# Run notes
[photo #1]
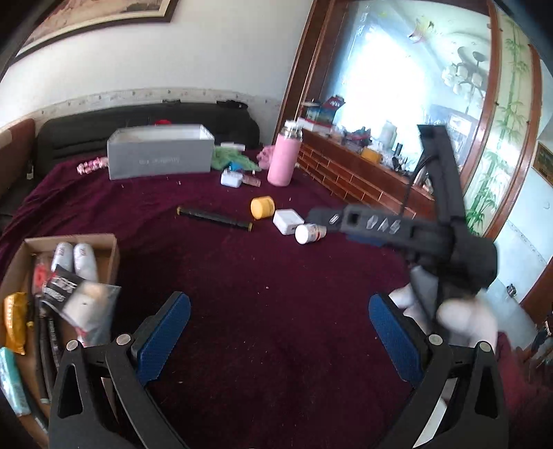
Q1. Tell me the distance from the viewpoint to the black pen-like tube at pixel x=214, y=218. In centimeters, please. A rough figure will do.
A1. 36

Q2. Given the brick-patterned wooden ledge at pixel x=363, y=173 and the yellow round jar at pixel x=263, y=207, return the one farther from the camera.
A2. brick-patterned wooden ledge

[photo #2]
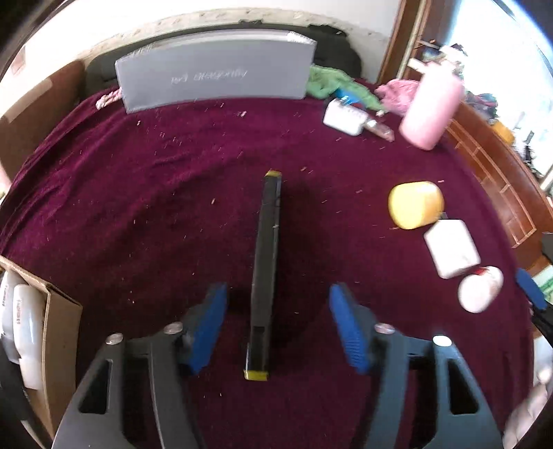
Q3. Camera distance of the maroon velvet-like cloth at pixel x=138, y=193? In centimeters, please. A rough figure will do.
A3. 15

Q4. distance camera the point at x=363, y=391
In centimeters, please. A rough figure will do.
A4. 9

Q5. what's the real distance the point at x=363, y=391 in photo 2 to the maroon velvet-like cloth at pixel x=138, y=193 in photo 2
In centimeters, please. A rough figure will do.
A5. 22

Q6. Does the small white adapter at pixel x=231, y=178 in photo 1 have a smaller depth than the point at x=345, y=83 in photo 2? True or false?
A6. False.

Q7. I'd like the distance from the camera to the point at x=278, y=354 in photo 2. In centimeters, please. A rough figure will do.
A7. 10

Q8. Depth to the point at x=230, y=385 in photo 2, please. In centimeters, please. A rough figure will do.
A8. 9

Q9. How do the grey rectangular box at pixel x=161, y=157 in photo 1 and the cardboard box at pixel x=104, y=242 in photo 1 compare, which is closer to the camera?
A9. cardboard box

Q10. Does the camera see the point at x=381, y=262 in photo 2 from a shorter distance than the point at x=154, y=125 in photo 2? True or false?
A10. True.

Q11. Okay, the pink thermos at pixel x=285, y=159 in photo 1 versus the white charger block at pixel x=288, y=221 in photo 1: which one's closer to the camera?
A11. white charger block

